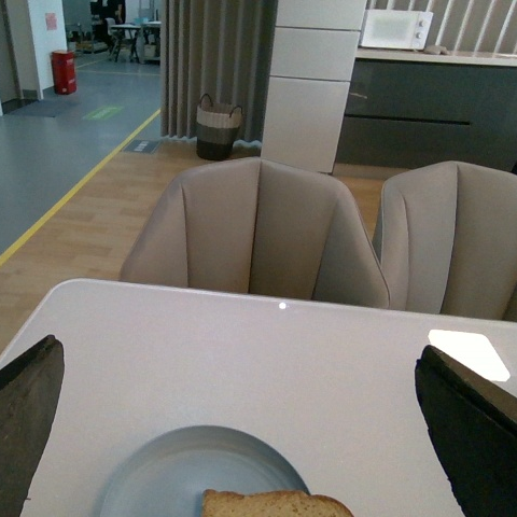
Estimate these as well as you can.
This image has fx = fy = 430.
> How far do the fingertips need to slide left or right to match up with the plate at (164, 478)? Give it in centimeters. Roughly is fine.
4 centimetres left
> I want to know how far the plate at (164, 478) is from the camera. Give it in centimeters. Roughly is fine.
approx. 45 centimetres
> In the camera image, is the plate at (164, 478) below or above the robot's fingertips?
below
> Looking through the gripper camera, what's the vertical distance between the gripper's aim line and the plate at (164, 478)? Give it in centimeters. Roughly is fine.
35 centimetres down
